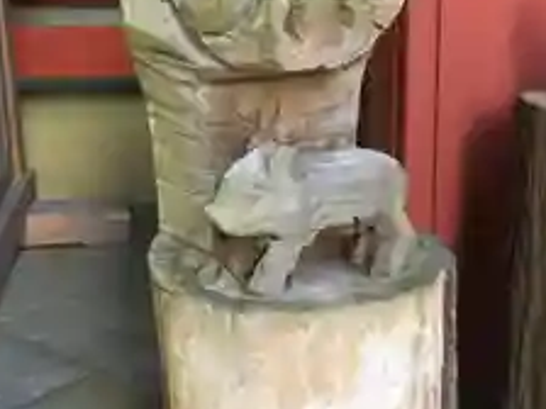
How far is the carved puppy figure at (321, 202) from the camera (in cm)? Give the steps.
Opposite edges: (210, 221), (409, 221)
True span ≈ 27.9 cm
Span in the image = 409 − 210 = 199 px
Focal length ≈ 1360 px
Depth = focal length × true span ÷ span in the image = 1360 × 27.9 ÷ 199 = 190.7 cm
